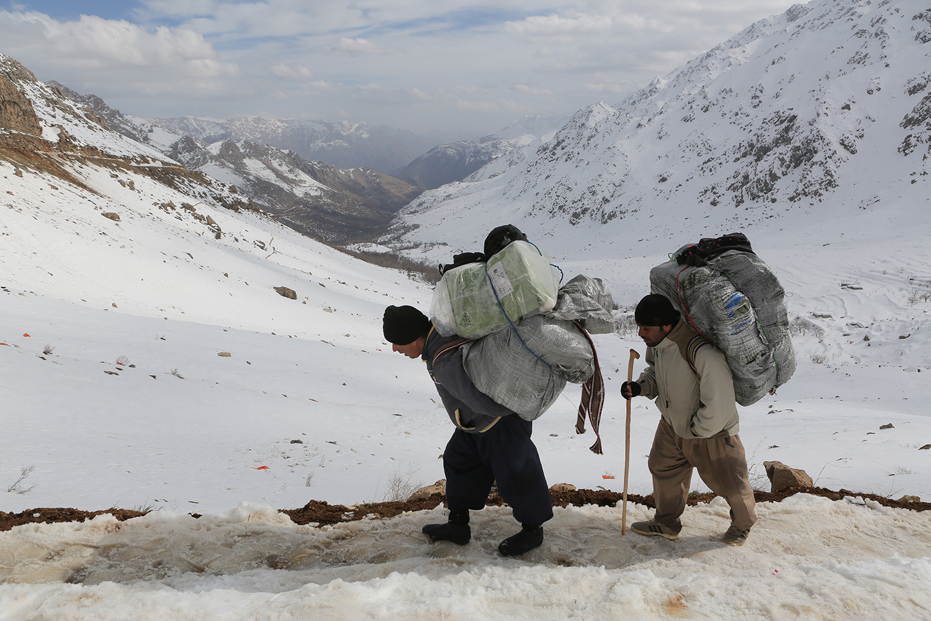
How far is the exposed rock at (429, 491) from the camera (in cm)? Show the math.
Endpoints: (409, 500), (445, 483)
Physical span ≈ 33.3 cm
Span in the image = √((445 - 409)² + (500 - 483)²) = 40 px
Focal length ≈ 490 px
Distance = focal length × physical span / span in the image = 490 × 33.3 / 40 = 407.9 cm
